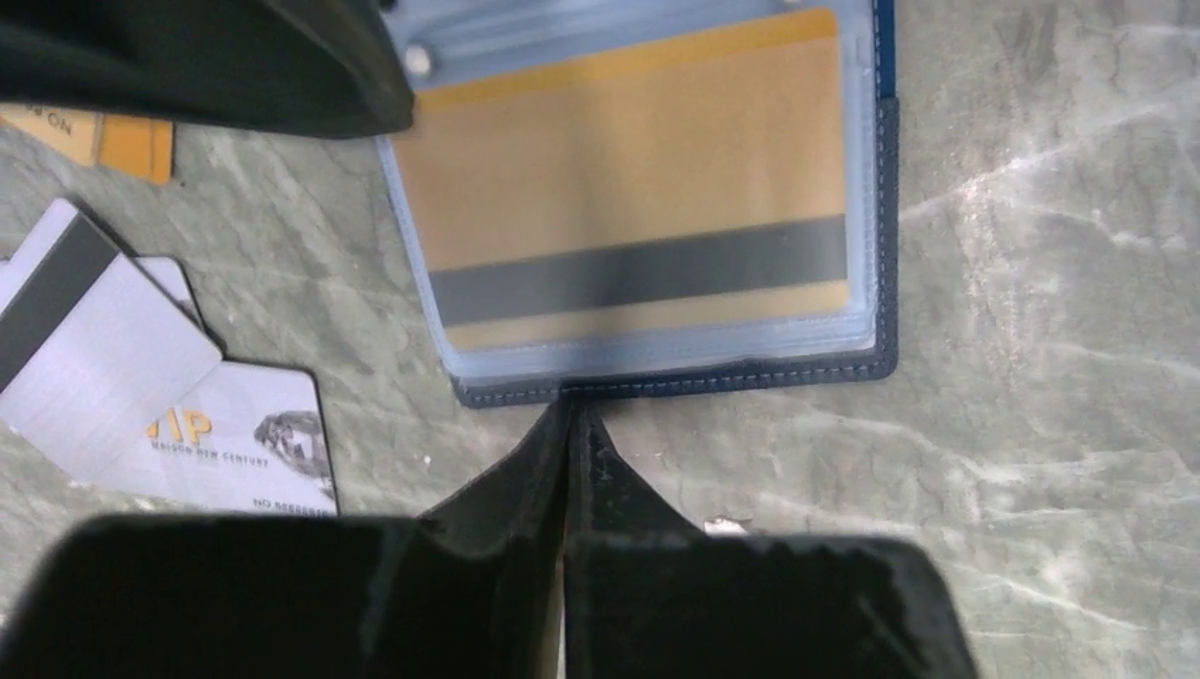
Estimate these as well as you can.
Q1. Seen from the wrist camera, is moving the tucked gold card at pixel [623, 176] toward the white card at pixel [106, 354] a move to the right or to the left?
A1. left

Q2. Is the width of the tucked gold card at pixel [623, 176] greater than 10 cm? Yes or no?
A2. no

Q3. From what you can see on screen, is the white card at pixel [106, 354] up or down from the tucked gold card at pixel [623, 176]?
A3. down

